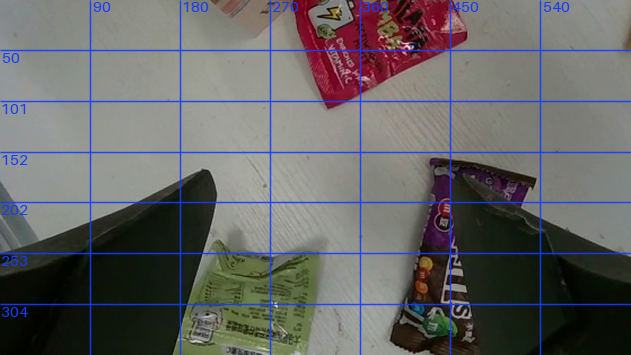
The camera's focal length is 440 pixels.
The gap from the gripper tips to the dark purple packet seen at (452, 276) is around 15.3 centimeters.
